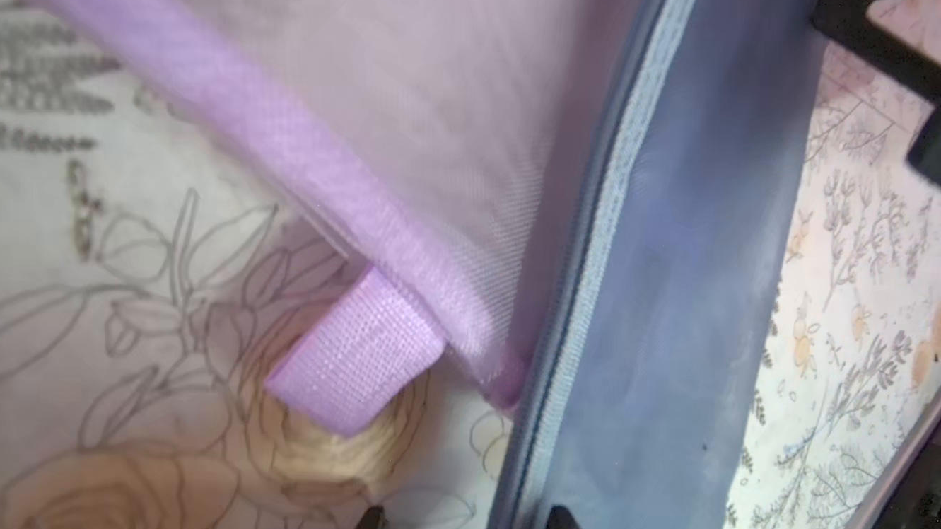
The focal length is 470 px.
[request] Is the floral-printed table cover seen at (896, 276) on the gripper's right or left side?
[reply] right
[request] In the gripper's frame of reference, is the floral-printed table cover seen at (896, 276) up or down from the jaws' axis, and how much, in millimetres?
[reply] down 33 millimetres
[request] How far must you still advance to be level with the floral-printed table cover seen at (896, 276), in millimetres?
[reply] 154 millimetres
